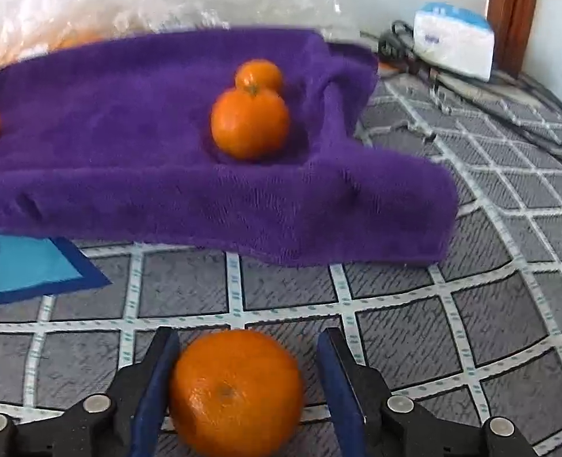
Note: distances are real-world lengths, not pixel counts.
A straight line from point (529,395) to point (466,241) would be 3.0 inches long.
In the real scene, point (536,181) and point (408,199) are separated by 5.3 inches, point to point.
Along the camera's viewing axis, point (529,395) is 3.9 inches out.
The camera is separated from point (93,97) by 9.7 inches.
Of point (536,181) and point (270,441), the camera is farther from point (536,181).
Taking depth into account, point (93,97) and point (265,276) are 8.7 inches apart.
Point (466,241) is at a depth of 5.9 inches.
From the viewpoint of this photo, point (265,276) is 5.6 inches away.
